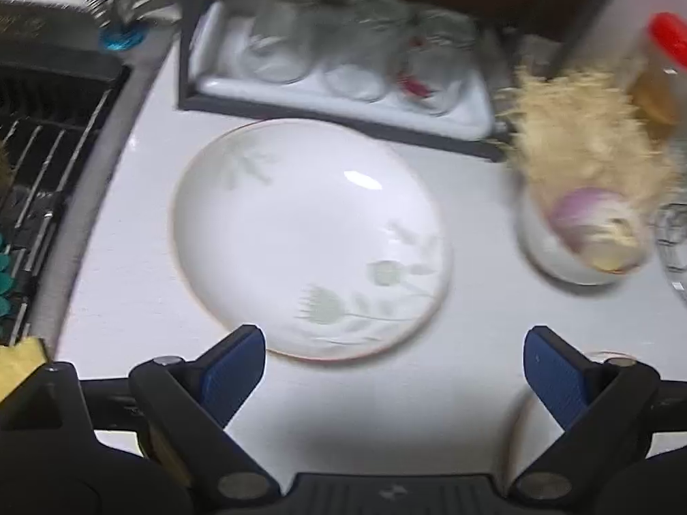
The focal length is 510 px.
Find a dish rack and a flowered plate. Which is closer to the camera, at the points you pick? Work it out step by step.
Dish rack: pixel (328, 88), depth ≈ 45.5 cm
Flowered plate: pixel (311, 235), depth ≈ 36.2 cm
Depths: 36.2 < 45.5
Answer: flowered plate
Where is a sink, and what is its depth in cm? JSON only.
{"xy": [39, 169], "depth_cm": 40.0}
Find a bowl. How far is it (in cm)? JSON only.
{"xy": [581, 244], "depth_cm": 35.2}
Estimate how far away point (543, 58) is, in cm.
49.3
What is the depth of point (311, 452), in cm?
28.0
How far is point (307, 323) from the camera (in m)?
0.322
